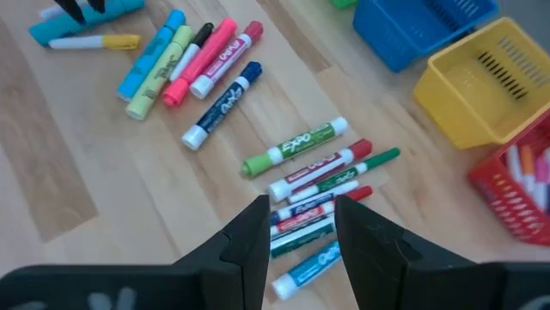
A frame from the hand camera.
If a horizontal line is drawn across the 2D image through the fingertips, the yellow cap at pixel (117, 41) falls above it.
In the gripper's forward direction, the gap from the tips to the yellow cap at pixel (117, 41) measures 22 centimeters.
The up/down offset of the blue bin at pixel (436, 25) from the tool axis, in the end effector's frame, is 9 centimeters up.
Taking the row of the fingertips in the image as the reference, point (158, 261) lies below it.
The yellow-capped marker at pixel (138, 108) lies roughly 22 centimeters from the fingertips.
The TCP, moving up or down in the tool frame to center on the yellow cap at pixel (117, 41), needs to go 7 centimeters up.
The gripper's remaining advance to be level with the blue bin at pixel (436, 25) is 34 centimeters.
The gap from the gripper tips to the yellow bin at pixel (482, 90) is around 38 centimeters.
